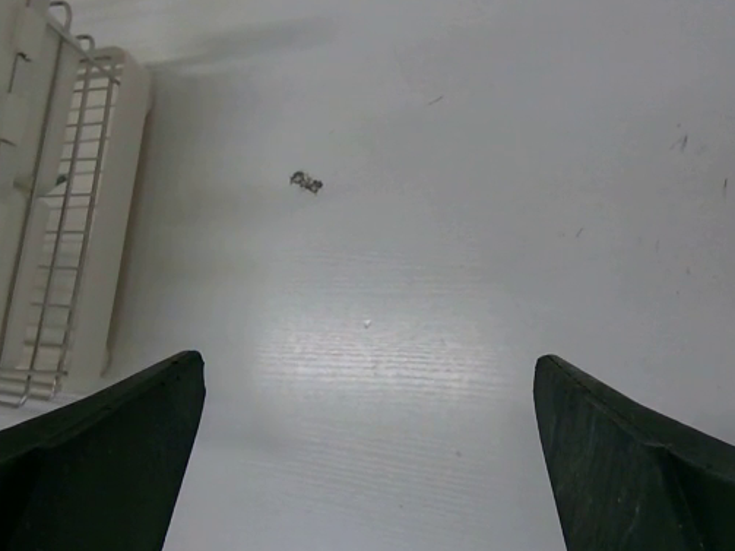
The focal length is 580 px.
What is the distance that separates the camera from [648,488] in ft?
0.266

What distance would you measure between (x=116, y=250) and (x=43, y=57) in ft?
0.492

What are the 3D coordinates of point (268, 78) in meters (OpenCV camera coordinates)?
(-0.082, -0.163, 0.481)

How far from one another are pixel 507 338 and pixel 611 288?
7.1 cm

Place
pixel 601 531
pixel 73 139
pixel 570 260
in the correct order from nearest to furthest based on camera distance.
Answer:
pixel 601 531
pixel 570 260
pixel 73 139

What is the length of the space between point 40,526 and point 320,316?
338 mm

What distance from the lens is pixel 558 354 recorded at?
352mm

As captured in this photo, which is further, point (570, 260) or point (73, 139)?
point (73, 139)

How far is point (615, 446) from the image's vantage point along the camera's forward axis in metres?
0.093

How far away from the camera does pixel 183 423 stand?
0.448 ft

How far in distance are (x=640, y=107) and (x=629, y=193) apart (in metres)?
0.058

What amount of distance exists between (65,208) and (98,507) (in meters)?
0.383

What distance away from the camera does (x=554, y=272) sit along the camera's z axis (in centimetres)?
36.3

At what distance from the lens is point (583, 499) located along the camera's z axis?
0.353ft

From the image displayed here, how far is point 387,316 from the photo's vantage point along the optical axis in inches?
15.73

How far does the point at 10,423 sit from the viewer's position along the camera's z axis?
508 mm

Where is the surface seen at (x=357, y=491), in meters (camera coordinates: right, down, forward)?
(-0.007, 0.146, 0.382)

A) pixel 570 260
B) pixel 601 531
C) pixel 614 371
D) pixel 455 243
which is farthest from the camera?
pixel 455 243

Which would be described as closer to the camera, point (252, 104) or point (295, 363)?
point (295, 363)

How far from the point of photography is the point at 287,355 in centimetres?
42.3

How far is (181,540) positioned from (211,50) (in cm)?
40.4

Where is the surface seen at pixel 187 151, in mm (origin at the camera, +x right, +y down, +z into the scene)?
(-153, -106, 498)
